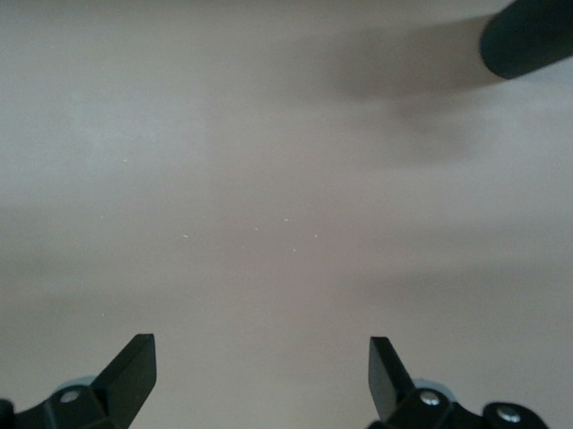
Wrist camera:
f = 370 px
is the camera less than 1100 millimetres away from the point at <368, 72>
yep
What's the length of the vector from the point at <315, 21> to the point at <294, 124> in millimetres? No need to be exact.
approx. 148 millimetres
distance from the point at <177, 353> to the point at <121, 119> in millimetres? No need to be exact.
approx. 376 millimetres
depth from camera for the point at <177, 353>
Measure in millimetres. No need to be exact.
approx. 589 millimetres
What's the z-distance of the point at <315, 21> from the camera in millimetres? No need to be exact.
approx. 515 millimetres
